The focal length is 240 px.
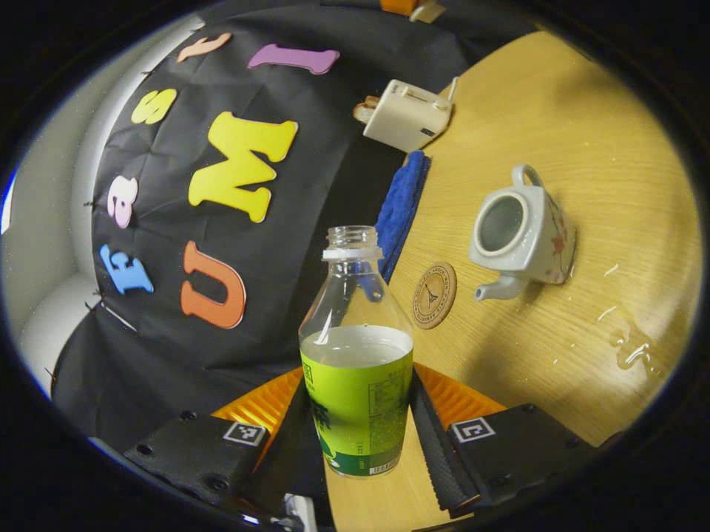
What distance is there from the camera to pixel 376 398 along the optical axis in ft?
0.29

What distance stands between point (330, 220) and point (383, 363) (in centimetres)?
55.1

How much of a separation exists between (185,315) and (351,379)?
2.749ft

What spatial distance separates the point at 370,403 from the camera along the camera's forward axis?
0.290ft

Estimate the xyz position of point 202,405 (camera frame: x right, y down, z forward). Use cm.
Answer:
(-51.9, 53.4, 52.7)

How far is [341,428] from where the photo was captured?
90mm

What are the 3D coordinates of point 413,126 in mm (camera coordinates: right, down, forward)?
(122, -331, 397)

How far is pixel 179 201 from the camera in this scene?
0.55 m

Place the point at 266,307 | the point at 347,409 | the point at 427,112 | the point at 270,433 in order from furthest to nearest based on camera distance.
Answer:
the point at 266,307, the point at 427,112, the point at 347,409, the point at 270,433

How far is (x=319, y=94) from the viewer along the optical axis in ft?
1.54

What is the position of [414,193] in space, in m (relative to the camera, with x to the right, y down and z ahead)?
(0.130, -0.180, 0.476)

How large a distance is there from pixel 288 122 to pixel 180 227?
1.611 ft

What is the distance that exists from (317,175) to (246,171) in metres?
0.20

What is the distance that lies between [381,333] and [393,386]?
3.0 centimetres

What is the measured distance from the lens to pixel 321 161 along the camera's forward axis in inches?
21.75

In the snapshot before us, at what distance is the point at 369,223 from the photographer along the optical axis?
2.058ft

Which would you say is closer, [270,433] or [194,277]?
[270,433]

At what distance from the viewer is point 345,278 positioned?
104 mm

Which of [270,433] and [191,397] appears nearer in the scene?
[270,433]

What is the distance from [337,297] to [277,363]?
787 mm

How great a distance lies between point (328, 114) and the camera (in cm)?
50.4

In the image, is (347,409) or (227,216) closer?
(347,409)

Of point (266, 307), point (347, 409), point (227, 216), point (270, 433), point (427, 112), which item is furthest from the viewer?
point (266, 307)
